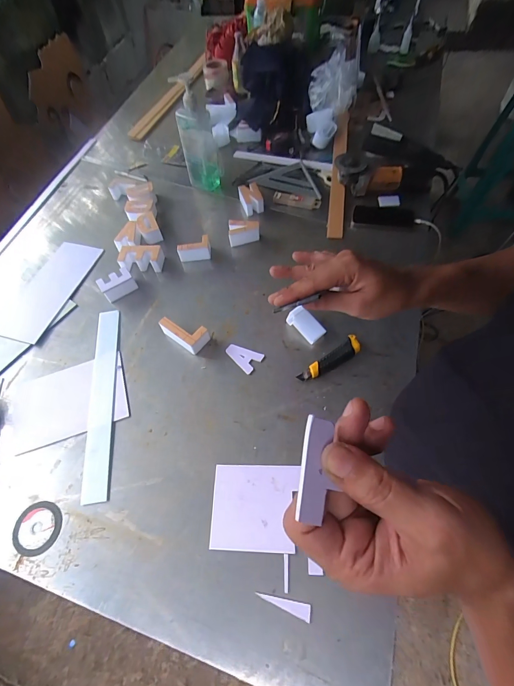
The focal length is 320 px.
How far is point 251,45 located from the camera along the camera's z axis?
3.968 ft

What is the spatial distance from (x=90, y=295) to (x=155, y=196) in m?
0.40

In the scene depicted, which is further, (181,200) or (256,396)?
(181,200)

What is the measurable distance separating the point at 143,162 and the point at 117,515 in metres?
1.15

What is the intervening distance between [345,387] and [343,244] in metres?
0.43

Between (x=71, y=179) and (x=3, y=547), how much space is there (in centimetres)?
110.1

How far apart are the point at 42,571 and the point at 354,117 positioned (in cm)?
148.1

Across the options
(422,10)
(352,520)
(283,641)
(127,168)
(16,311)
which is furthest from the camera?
(422,10)

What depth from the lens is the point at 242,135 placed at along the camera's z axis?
3.812 feet

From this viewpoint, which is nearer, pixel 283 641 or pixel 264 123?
pixel 283 641

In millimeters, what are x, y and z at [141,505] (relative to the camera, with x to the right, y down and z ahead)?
(-218, 306, 584)

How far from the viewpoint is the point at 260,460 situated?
611 mm

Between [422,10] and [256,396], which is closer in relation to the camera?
[256,396]

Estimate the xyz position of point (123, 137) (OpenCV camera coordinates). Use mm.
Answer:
(-499, -759, 1220)

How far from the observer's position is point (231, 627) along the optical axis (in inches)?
19.18

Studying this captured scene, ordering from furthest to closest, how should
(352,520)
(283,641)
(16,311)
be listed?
(16,311)
(283,641)
(352,520)

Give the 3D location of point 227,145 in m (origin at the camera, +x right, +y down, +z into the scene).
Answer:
(-0.103, -0.665, 1.128)

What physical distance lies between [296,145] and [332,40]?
751 millimetres

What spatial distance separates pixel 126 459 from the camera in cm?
62.7

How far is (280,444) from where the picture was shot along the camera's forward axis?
0.63m

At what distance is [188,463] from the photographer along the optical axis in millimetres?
618

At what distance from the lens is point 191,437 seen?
64.4 cm

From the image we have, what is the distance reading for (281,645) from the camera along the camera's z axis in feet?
1.55
